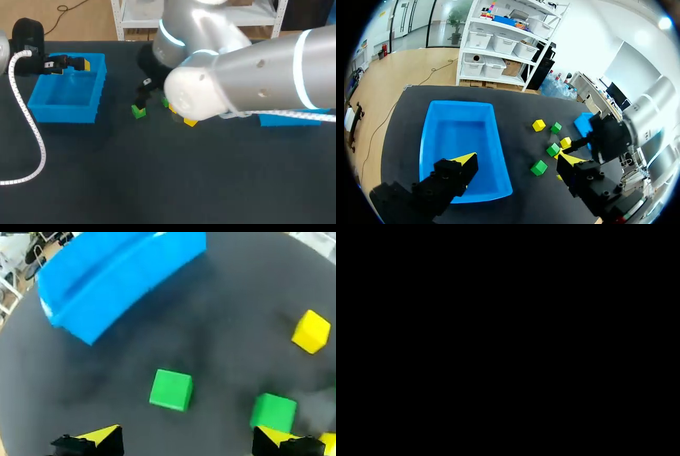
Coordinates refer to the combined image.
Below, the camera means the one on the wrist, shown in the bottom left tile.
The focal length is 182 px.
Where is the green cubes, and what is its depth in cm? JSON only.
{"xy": [170, 388], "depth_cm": 14.9}
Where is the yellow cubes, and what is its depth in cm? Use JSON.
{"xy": [310, 330], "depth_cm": 15.2}
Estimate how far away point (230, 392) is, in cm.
16.9
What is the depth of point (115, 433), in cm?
9.4
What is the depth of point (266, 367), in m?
0.172
